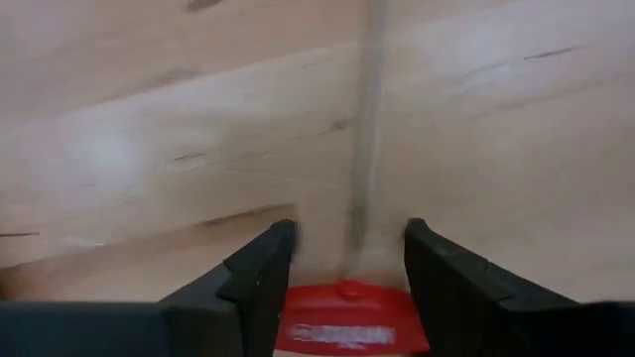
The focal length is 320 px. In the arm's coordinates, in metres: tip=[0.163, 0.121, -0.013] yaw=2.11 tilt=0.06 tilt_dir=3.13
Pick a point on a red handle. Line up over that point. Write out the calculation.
Red handle: at (347, 316)
Going straight down, the gripper lands at: (349, 237)
Gap right in the image ~ -0.002 m
Gap up in the image ~ -0.022 m
Image right, in the arm's axes = (cos(yaw), sin(yaw)) = (cos(2.11), sin(2.11)) = (-0.513, 0.858)
Image up, in the arm's axes = (-sin(yaw), cos(yaw)) = (-0.858, -0.513)
Move = gap right * image right + gap up * image up = -0.002 * (-0.513, 0.858) + (-0.022) * (-0.858, -0.513) = (0.020, 0.010) m
New position = tip + move = (0.163, 0.121) + (0.020, 0.010) = (0.183, 0.131) m
Distance to move = sqrt(0.020**2 + 0.010**2) = 0.022 m
Lined up before moving (within 0.02 m)? 0.022 >= 0.02, so no
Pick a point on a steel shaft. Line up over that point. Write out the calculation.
Steel shaft: at (364, 149)
Going straight down, the gripper lands at: (349, 237)
Gap right in the image ~ 0.002 m
Gap up in the image ~ 0.031 m
Image right, in the arm's axes = (cos(yaw), sin(yaw)) = (cos(2.11), sin(2.11)) = (-0.513, 0.858)
Image up, in the arm's axes = (-sin(yaw), cos(yaw)) = (-0.858, -0.513)
Move = gap right * image right + gap up * image up = 0.002 * (-0.513, 0.858) + 0.031 * (-0.858, -0.513) = (-0.028, -0.014) m
New position = tip + move = (0.163, 0.121) + (-0.028, -0.014) = (0.135, 0.107) m
Distance to move = sqrt((-0.028)**2 + (-0.014)**2) = 0.031 m
Lined up before moving (within 0.02 m)? 0.031 >= 0.02, so no
